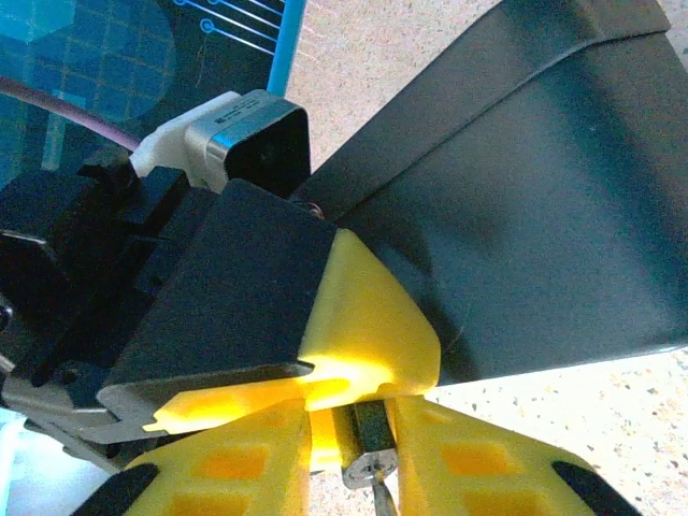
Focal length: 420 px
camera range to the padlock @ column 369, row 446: 8.7 cm.
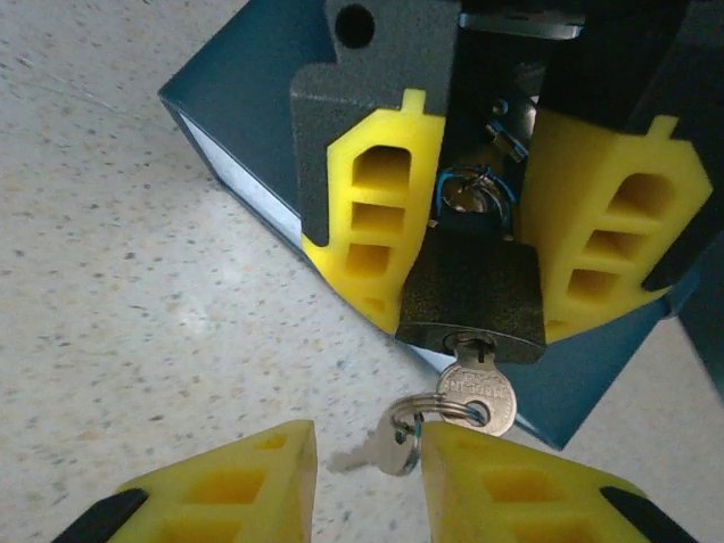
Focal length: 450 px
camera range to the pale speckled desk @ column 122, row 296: 19.3 cm.
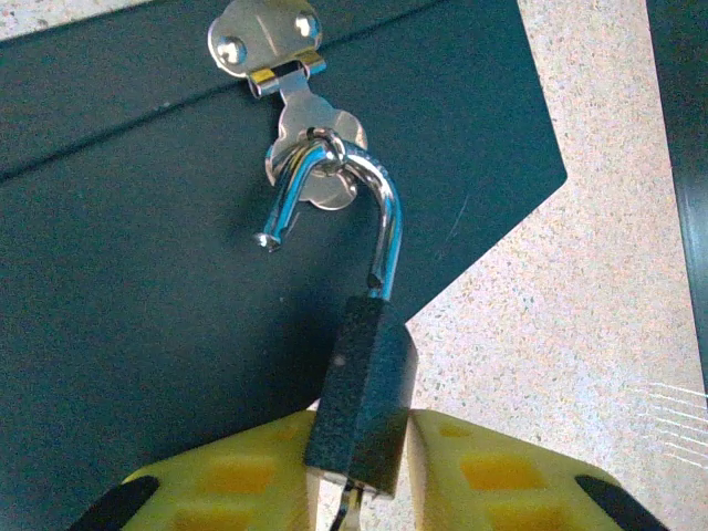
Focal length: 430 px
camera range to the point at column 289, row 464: 6.8 cm.
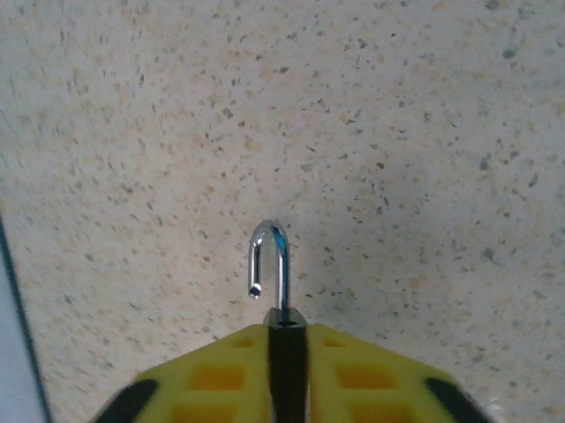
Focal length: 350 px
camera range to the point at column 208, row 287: 15.0 cm.
